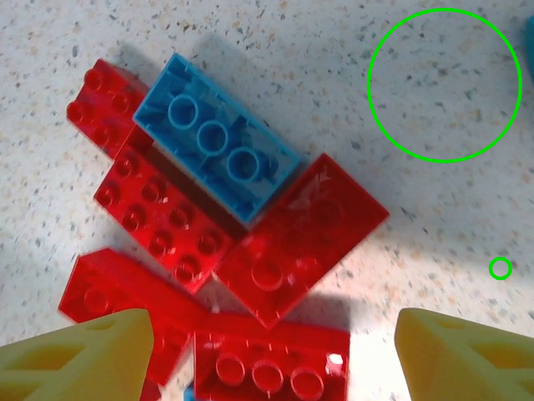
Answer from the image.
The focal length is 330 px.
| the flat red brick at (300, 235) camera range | 12.0 centimetres. |
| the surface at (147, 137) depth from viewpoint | 14.6 centimetres. |
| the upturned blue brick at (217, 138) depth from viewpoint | 13.1 centimetres. |
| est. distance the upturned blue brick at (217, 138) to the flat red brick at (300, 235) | 5.1 centimetres. |
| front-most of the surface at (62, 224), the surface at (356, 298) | The surface at (356, 298). |
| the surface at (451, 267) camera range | 12.8 centimetres. |
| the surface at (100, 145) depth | 14.0 centimetres. |
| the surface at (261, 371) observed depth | 13.2 centimetres. |
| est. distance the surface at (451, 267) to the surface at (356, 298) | 3.9 centimetres. |
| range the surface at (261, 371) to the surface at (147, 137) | 11.1 centimetres. |
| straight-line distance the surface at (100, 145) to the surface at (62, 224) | 6.4 centimetres. |
